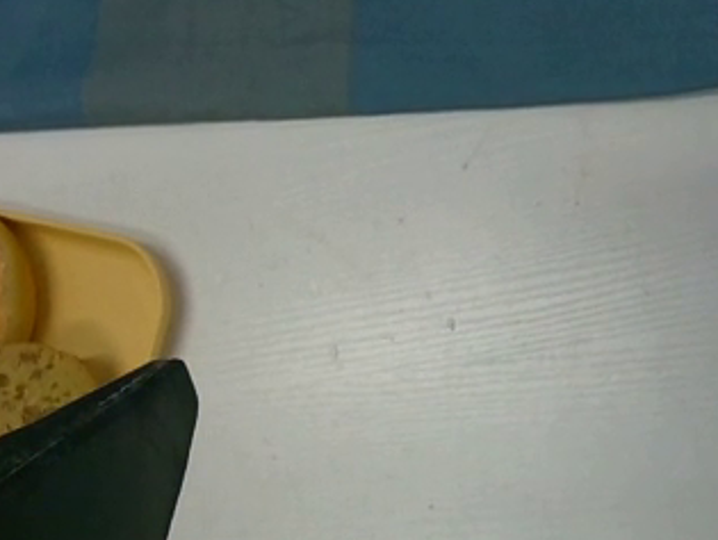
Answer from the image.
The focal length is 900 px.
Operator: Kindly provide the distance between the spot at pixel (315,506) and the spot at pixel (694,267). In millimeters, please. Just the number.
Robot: 183
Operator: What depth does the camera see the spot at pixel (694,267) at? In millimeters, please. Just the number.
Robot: 339
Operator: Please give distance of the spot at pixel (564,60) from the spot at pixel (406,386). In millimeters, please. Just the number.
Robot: 151
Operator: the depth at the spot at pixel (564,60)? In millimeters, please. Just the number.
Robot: 370
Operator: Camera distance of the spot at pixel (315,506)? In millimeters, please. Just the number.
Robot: 380
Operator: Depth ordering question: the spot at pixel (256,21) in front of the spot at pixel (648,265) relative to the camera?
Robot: no
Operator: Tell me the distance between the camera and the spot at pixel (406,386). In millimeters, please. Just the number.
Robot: 374
